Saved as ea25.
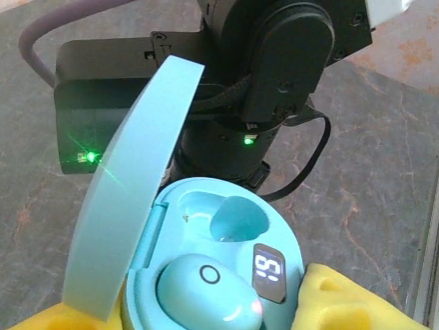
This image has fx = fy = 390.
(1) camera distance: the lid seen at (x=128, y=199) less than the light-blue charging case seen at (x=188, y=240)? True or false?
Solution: true
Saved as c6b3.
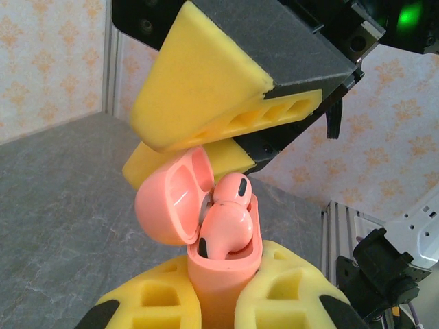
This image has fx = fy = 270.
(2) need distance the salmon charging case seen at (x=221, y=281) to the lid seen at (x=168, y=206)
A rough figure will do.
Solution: It's about 0.02 m.
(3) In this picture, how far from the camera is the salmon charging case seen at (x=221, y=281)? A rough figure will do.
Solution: That's 0.07 m.
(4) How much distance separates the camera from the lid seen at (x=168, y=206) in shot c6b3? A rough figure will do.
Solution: Depth: 0.07 m.
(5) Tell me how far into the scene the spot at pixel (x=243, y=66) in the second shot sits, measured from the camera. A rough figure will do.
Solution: That's 0.07 m.
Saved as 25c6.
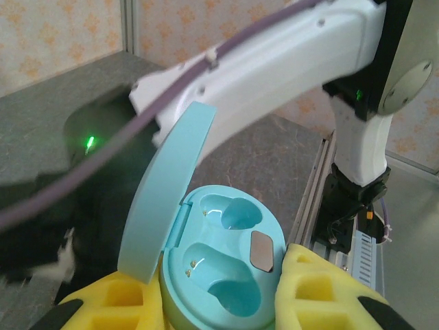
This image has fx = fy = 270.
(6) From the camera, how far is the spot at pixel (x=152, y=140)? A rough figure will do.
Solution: Somewhere near 0.17 m.
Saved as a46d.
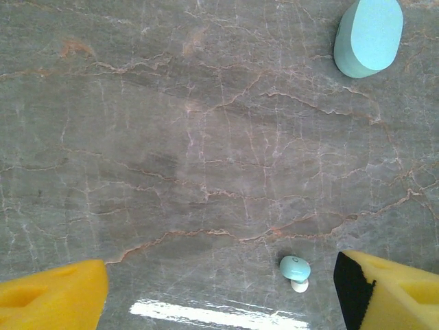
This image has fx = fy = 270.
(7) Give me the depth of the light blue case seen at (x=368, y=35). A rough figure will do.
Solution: That's 0.19 m.
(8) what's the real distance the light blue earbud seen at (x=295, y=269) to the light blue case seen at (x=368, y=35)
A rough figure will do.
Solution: Roughly 0.17 m.
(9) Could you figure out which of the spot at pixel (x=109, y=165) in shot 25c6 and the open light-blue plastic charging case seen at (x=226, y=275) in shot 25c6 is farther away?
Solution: The spot at pixel (x=109, y=165) in shot 25c6 sits farther back.
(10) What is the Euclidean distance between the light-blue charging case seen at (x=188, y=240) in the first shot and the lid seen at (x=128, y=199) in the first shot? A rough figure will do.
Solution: That's roughly 0.03 m.
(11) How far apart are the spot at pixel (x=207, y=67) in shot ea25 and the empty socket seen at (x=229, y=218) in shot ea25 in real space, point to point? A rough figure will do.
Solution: I get 0.10 m.
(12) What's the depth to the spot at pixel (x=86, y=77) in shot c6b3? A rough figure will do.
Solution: I'd estimate 0.75 m.
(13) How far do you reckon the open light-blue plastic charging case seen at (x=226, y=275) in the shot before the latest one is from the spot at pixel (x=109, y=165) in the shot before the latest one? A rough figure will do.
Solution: Straight line: 0.11 m.
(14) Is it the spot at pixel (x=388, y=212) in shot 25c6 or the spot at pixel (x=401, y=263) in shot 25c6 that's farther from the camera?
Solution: The spot at pixel (x=388, y=212) in shot 25c6.
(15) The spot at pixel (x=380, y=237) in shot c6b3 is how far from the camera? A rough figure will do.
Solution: Roughly 0.39 m.
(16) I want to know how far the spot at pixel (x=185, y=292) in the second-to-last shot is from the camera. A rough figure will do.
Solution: That's 0.07 m.
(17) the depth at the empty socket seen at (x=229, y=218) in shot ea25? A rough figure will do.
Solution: Depth: 0.11 m.
